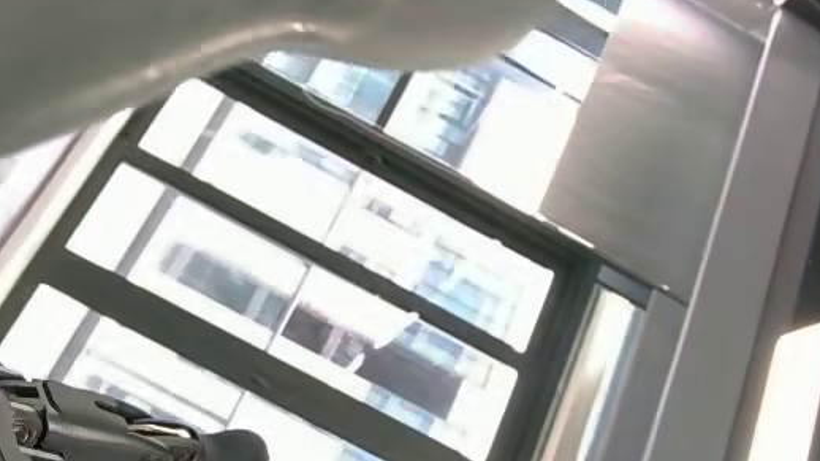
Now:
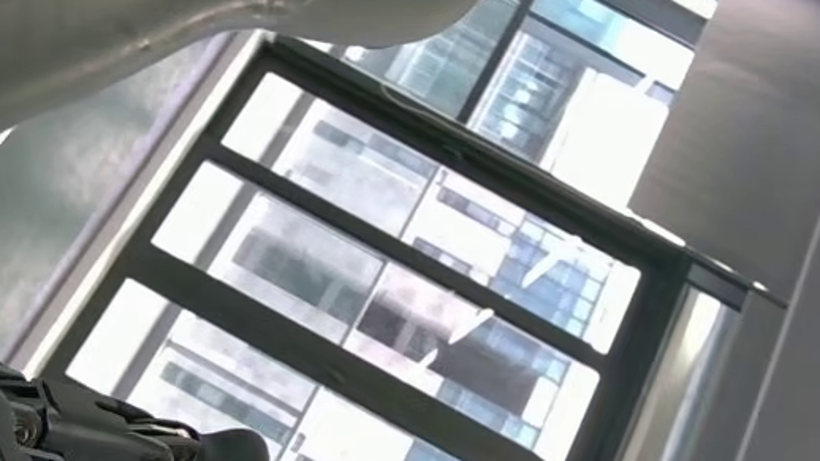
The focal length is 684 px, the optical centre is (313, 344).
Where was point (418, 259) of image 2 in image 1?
[343, 263]
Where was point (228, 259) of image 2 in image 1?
[150, 265]
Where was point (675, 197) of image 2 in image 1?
[582, 201]
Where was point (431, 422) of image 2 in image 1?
[360, 426]
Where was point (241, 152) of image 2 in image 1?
[160, 156]
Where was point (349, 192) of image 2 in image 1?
[271, 198]
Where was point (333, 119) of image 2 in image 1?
[255, 124]
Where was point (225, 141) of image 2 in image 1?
[142, 144]
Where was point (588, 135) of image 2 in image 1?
[501, 143]
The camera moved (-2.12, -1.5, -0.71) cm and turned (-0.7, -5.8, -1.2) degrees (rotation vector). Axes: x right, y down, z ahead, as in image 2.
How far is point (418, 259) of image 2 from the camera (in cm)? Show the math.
Same point in image 1: (343, 263)
Lens distortion: small
Without the rotation = (343, 263) rotated by (0.7, 5.8, 1.2) degrees = (415, 255)
Shift in y = 255 - 259 = -4 px, too small to triangulate
Depth by eye ≈ 270.5 cm
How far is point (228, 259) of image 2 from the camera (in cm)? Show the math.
Same point in image 1: (150, 265)
Lens distortion: small
Without the rotation = (150, 265) rotated by (0.7, 5.8, 1.2) degrees = (223, 255)
Shift in x = 223 - 228 = -5 px, too small to triangulate
Depth by eye ≈ 270.7 cm
